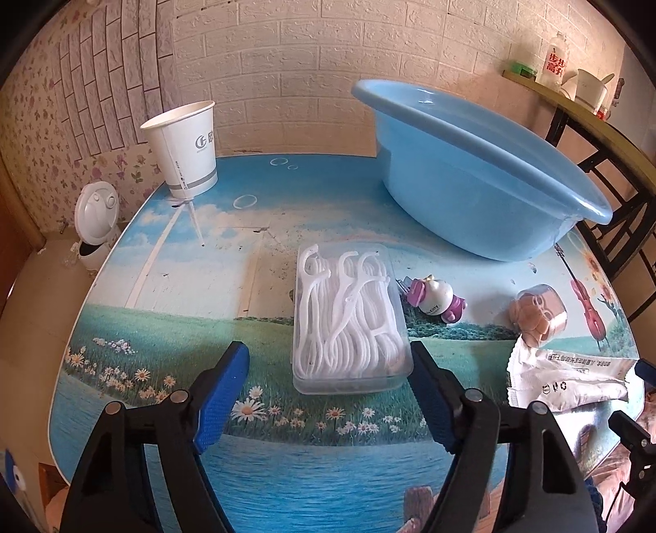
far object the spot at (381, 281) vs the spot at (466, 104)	The spot at (466, 104).
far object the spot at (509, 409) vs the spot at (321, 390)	The spot at (321, 390).
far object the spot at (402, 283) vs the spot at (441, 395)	The spot at (402, 283).
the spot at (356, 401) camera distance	4.4 in.
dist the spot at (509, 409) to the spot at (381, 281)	3.5 in.
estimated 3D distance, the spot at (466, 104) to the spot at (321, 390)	13.9 in.
